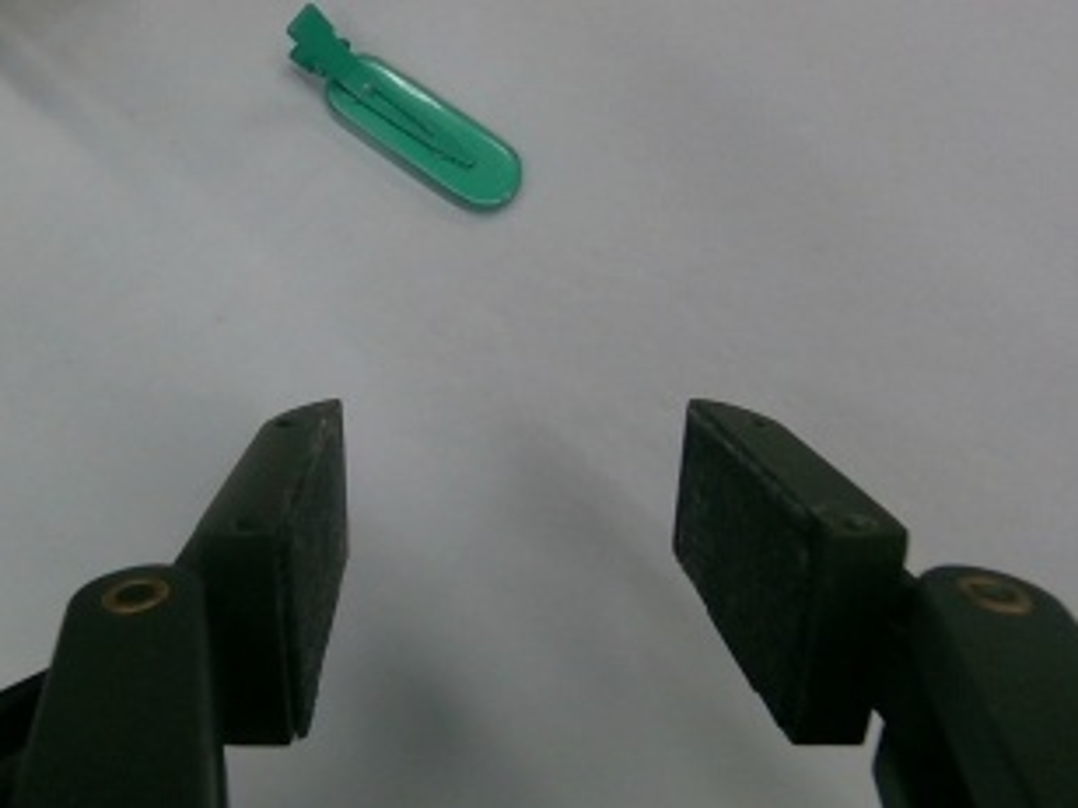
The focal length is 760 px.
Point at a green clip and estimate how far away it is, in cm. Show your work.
Location: (407, 127)
Endpoints: (378, 144), (420, 84)
Apparent size = sqrt((420 - 378)^2 + (144 - 84)^2) = 73 px
Real size ≈ 1.5 cm
Depth = focal length * real size / apparent size = 760 * 1.5 / 73 = 15.6 cm
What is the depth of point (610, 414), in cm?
14.4
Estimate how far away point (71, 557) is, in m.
0.14
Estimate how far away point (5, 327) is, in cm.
15.2
